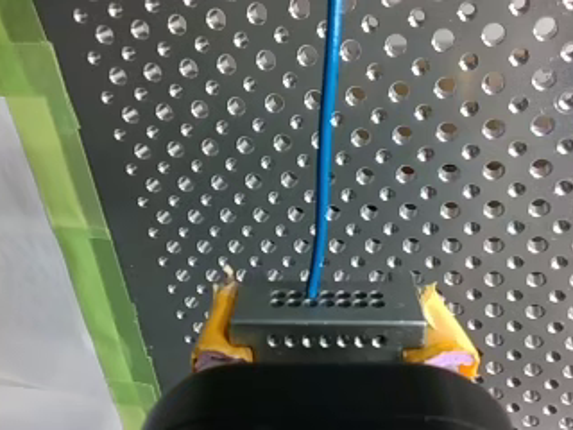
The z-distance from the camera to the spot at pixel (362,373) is 3.2 inches.
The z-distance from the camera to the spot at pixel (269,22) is 9.6 inches.
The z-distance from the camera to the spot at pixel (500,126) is 9.3 inches.
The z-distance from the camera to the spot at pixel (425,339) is 4.4 inches.
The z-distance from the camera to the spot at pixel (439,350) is 4.3 inches.
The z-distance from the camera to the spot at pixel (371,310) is 4.5 inches.
